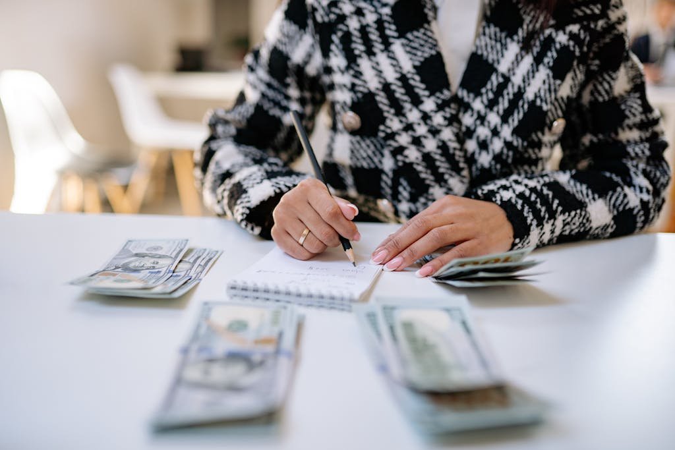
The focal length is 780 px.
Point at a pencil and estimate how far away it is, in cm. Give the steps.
Position in the image: (319, 175)
Opposite edges: (292, 111), (356, 265)
Size in pixels = √((356 − 292)² + (265 − 111)²) = 167 px
Physical size ≈ 16.9 cm
Distance = focal length × physical size / size in pixels = 780 × 16.9 / 167 = 78.9 cm
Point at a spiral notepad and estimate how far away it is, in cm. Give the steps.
Position in the image: (307, 279)
Opposite edges: (227, 283), (376, 278)
Size in pixels = √((376 − 227)² + (283 − 278)²) = 149 px
Physical size ≈ 12.4 cm
Distance = focal length × physical size / size in pixels = 780 × 12.4 / 149 = 64.9 cm
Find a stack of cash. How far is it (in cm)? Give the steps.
Position in the image: (441, 366)
Opposite edges: (355, 306), (528, 423)
Size in pixels = √((528 − 355)² + (423 − 306)²) = 209 px
Physical size ≈ 13.5 cm
Distance = focal length × physical size / size in pixels = 780 × 13.5 / 209 = 50.4 cm
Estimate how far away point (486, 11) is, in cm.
87.1
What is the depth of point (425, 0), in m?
0.86
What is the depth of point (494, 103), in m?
0.85
